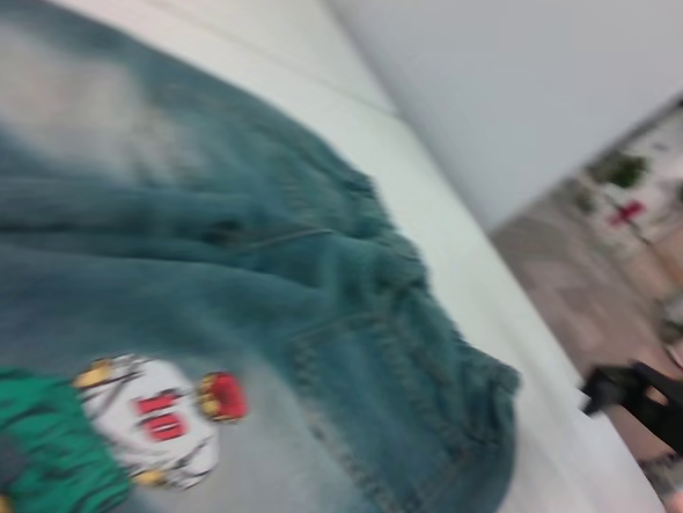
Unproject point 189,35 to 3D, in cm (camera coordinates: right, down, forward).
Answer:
(-12.1, -17.6, 56.6)

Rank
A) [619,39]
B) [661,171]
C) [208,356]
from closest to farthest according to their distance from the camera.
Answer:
[208,356], [619,39], [661,171]

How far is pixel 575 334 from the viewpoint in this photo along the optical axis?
3.750 meters

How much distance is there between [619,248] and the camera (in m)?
5.168

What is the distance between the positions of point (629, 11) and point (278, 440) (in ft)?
2.571

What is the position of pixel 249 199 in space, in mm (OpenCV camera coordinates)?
(-50, -31, 383)

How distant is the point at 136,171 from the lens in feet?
1.232

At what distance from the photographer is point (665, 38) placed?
874 mm

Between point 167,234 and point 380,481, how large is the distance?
0.171m

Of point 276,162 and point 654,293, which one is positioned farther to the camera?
point 654,293

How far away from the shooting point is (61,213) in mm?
284

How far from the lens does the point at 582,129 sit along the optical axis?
0.920 m

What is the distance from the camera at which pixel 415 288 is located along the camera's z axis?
51.7 cm

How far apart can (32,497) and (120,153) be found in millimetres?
205

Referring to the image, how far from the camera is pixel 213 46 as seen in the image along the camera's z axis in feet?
1.939

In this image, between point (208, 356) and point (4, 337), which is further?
point (208, 356)

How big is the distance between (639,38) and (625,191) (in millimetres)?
4556

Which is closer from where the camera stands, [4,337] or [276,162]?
[4,337]

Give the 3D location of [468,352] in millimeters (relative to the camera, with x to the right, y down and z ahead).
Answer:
(96, 73, 535)

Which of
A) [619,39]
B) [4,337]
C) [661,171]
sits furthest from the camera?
[661,171]

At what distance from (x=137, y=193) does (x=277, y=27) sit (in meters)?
0.516

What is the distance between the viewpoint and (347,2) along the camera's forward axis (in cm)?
106.1

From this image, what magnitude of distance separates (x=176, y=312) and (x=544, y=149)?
73.8cm
